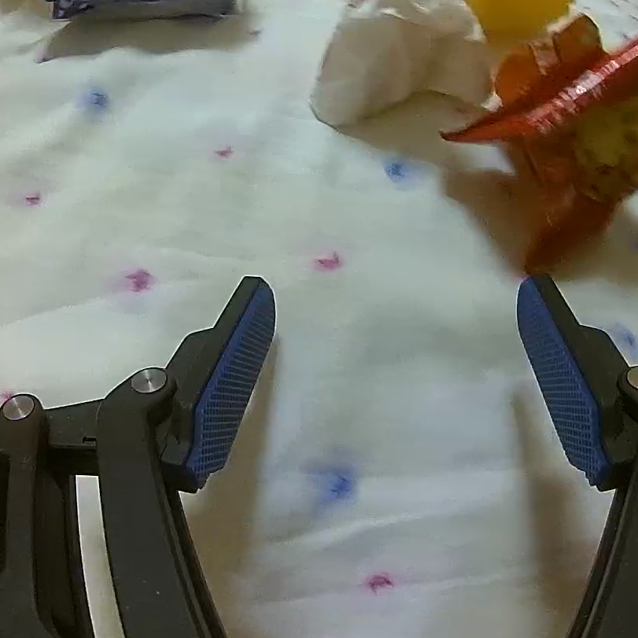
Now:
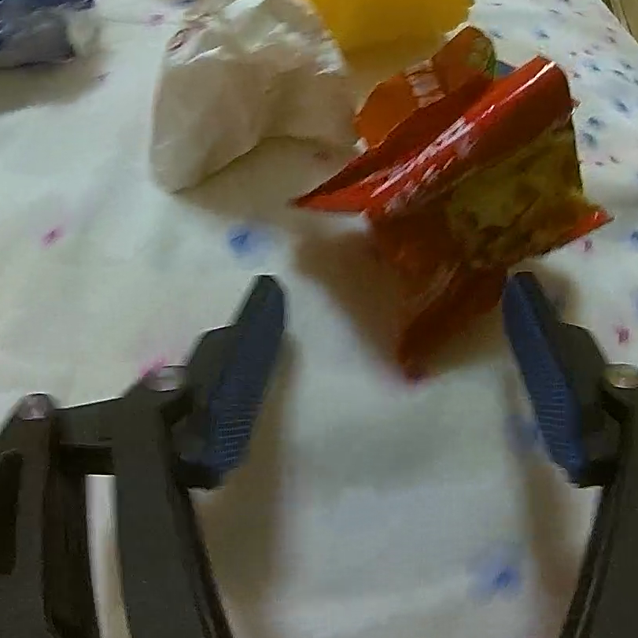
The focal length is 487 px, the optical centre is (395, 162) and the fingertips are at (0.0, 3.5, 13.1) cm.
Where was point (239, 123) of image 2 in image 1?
[400, 75]
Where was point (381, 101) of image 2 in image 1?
[511, 67]
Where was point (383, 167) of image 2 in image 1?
[523, 111]
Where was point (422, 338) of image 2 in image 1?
[550, 247]
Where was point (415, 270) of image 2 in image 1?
[557, 180]
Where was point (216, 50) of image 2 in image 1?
[392, 10]
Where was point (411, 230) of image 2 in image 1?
[552, 152]
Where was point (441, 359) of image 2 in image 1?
[561, 270]
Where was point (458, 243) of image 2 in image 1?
[580, 172]
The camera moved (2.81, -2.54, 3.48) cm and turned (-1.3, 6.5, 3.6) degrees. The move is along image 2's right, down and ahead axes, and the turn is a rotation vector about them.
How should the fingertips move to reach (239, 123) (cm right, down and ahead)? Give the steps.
Match in image 1: (400, 75)
Lens distortion: small
Without the rotation = (400, 75) rotated by (1.3, -6.5, -3.6) degrees = (339, 65)
Shift in x = 339 - 239 = 100 px
Pixels from centre = 339 - 395 = -56 px
Depth = (focal length * move right - pixels from centre * move ahead) / shift = (487 * 2.81 - (-56) * 3.48) / 100 = (1368.47 - (-194.88)) / 100 = 1563.35 / 100 = 15.6 cm
Right of the camera: about -5.2 cm
Down from the camera: about -1.3 cm
From the fingertips = (right, down, depth) - fingertips = (-5.2, -1.3, 15.6) - (0.0, 3.5, 13.1) = (-5.2, -4.8, 2.5) cm
Would the fingertips close on that exact spot? no
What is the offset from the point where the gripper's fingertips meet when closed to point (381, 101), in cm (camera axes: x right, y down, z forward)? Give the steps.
Match in image 1: (511, 67)
Lens distortion: too large to triangulate
Depth: about 14.5 cm
Right of the camera = (x - centre x) * depth / focal length = (381 - 395) * 14.5 / 487 = -0.4 cm
Down from the camera = (y - centre y) * depth / focal length = (101 - 162) * 14.5 / 487 = -1.8 cm
From the fingertips = (right, down, depth) - fingertips = (-0.4, -1.8, 14.5) - (0.0, 3.5, 13.1) = (-0.4, -5.3, 1.4) cm
Would the fingertips close on that exact spot? no
